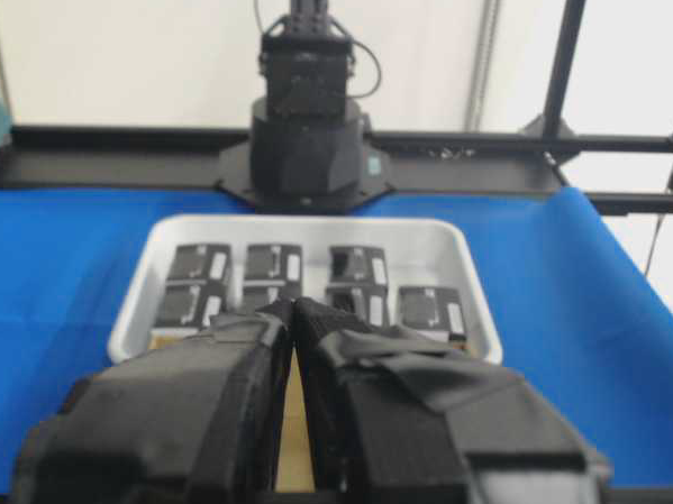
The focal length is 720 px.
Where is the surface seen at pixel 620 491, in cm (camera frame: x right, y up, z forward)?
(17.2, -14.5, 43.6)

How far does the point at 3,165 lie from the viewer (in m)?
0.809

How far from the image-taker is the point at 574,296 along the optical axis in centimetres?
64.4

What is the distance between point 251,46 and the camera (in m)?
1.209

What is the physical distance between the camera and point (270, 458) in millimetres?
99

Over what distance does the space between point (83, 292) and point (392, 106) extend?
2.714 ft

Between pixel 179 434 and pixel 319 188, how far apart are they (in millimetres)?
683

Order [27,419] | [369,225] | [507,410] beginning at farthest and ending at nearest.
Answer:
[369,225] > [27,419] > [507,410]

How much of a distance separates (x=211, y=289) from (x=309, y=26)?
27.4 centimetres

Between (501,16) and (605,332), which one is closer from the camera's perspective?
(605,332)

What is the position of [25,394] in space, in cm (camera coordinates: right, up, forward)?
(-21.8, -10.0, 49.3)

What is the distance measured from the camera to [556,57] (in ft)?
2.927

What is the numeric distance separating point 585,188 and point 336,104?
16.22 inches

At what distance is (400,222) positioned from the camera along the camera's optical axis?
65.5cm

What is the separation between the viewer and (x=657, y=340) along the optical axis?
0.592 meters

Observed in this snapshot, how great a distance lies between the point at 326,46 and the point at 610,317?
0.348 metres

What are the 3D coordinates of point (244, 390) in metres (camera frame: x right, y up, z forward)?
(-0.009, -0.013, 0.069)

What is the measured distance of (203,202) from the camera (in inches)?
29.73

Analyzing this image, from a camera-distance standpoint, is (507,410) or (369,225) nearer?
(507,410)

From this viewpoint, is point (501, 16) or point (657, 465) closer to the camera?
point (657, 465)

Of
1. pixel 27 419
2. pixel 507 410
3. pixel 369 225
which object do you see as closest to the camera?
pixel 507 410

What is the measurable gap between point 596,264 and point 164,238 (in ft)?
1.309

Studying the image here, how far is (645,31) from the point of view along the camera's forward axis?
1.236 metres
